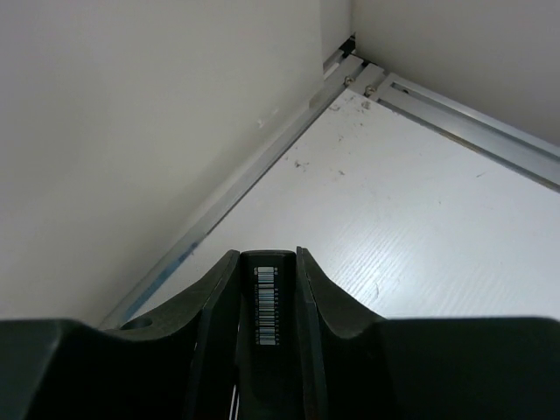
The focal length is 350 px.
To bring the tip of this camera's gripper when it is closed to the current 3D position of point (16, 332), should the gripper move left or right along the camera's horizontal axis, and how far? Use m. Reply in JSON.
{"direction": "left", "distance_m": 0.021}

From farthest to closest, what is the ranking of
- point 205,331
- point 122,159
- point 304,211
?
point 304,211 → point 122,159 → point 205,331

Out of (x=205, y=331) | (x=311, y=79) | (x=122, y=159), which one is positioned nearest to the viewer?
(x=205, y=331)

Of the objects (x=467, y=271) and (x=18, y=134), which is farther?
(x=467, y=271)

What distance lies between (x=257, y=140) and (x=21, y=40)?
226 millimetres

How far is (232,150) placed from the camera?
1.118 ft

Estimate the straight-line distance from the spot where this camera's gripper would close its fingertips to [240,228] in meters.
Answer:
0.192

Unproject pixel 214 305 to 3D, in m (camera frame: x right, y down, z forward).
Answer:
(-0.017, 0.023, 0.087)

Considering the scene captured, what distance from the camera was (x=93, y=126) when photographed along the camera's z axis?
0.213m

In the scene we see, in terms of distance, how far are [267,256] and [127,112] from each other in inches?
6.19

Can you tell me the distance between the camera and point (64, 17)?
17.0cm

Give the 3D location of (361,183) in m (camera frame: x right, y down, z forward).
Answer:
(0.078, -0.028, 0.337)

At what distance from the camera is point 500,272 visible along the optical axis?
0.281 m

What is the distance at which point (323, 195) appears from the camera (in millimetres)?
338

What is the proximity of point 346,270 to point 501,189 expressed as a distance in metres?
0.161

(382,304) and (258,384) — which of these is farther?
(382,304)

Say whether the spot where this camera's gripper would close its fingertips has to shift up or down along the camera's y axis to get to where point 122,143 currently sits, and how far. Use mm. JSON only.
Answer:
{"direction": "up", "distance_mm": 67}

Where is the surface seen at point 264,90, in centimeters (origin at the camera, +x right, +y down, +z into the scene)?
(-1.6, -11.5, 32.6)

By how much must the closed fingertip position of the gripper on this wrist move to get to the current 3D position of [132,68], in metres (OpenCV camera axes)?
(-0.087, -0.108, 0.063)

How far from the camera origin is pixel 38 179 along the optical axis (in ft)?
0.674

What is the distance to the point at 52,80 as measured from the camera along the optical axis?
0.182 metres

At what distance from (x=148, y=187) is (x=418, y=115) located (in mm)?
289

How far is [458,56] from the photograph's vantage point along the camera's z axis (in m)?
0.344

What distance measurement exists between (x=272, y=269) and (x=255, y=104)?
0.232 metres

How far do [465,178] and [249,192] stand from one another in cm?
20.7

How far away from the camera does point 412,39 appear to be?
36.6 centimetres

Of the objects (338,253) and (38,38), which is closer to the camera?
(38,38)
